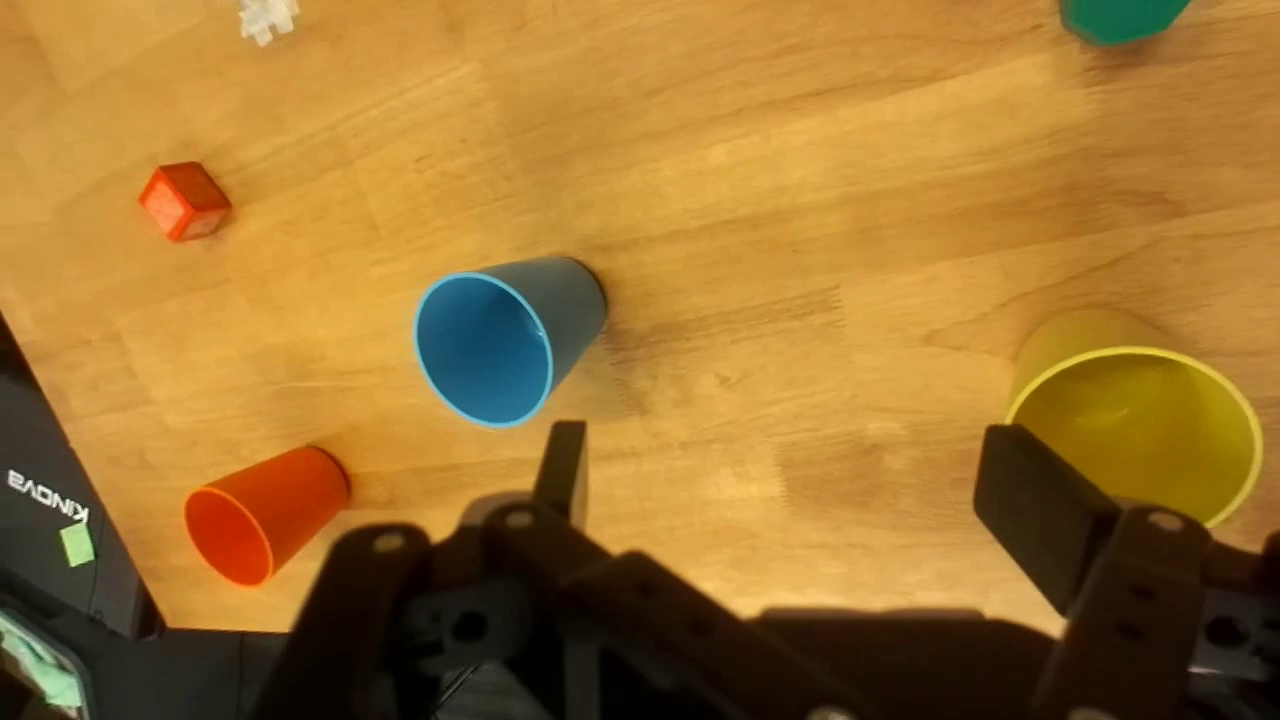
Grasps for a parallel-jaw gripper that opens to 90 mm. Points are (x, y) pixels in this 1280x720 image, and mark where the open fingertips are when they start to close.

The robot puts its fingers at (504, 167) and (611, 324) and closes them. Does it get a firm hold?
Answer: No

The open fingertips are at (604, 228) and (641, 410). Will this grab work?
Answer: No

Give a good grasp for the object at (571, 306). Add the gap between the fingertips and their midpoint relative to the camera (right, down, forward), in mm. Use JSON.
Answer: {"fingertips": [[465, 254], [561, 406]], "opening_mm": 90, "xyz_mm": [-65, -17, 370]}

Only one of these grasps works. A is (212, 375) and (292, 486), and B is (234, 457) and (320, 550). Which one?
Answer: B

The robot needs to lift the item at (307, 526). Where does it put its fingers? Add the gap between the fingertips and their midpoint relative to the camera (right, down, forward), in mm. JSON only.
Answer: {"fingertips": [[247, 448], [323, 555]], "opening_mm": 88, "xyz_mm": [-241, 93, 494]}

